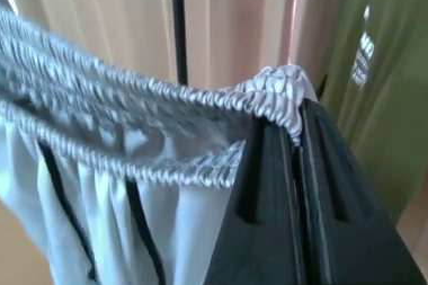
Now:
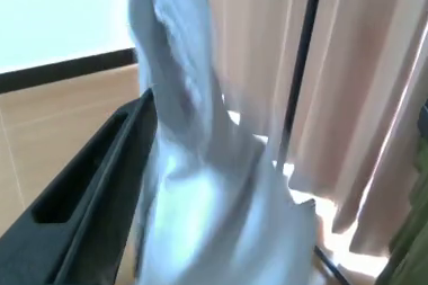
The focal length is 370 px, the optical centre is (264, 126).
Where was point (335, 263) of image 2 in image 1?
hidden
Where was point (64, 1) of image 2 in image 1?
out of view
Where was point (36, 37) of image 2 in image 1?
out of view
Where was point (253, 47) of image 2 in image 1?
[135, 45]
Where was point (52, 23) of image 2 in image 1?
out of view
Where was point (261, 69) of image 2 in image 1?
[150, 66]
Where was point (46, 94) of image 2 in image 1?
out of view
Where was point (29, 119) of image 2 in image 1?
out of view
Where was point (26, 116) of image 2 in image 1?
out of view
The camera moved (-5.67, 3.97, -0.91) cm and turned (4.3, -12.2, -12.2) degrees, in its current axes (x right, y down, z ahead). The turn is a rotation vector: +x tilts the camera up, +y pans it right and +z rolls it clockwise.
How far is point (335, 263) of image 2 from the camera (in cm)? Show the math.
Same point in image 1: hidden, so can't triangulate
Estimated depth ~ 102.7 cm
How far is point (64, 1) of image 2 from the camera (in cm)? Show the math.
Same point in image 1: out of view, so can't triangulate
Estimated depth ~ 168.8 cm
